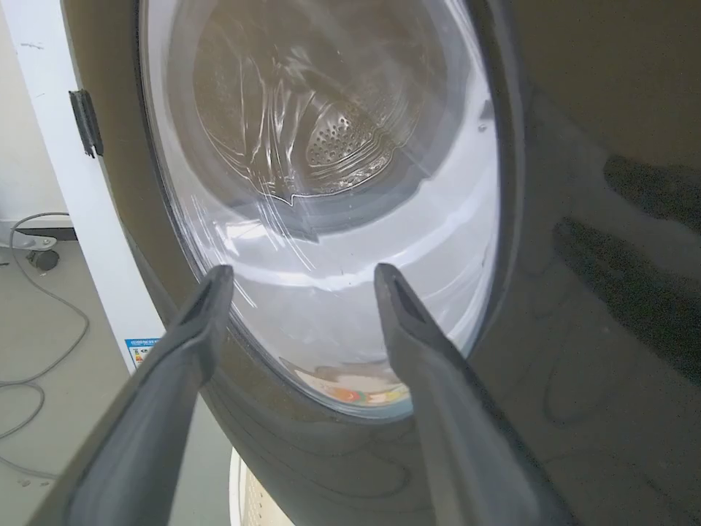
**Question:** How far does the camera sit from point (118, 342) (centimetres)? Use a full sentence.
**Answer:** Looking through the camera, point (118, 342) is about 51.4 cm away.

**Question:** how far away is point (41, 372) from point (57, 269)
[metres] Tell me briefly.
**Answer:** Straight-line distance, point (57, 269) to point (41, 372): 0.352 m.

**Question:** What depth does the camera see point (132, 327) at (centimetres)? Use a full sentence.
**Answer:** Along the camera's viewing axis, point (132, 327) is 50.0 cm out.

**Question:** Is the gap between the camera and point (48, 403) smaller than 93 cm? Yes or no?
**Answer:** yes

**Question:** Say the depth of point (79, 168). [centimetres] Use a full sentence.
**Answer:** The range from the camera to point (79, 168) is 35.4 cm.

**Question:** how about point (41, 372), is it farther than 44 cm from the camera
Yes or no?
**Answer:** yes

